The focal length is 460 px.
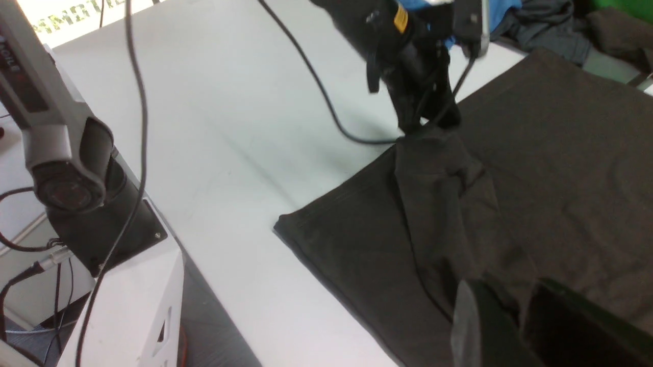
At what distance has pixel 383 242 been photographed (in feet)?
1.693

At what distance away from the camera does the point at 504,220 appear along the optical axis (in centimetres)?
52.0

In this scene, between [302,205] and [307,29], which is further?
[307,29]

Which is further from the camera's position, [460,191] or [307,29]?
[307,29]

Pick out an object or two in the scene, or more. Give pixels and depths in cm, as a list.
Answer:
- shirt (561, 168): 55.8 cm

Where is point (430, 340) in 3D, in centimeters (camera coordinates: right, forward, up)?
(8.9, 43.7, -14.0)

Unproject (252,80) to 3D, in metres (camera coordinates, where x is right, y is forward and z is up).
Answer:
(-0.138, 0.767, 0.185)

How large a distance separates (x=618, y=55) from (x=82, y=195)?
72.8 centimetres

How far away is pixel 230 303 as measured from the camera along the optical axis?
0.493 meters

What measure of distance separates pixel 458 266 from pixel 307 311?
0.534 feet

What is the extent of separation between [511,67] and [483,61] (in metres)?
0.043

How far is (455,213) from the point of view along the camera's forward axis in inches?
20.70

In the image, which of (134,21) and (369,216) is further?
(134,21)

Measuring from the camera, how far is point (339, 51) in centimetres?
78.8

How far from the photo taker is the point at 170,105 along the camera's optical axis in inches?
29.59

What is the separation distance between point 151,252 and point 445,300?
0.348 metres

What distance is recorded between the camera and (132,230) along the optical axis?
1.744 feet

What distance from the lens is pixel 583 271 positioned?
468 millimetres
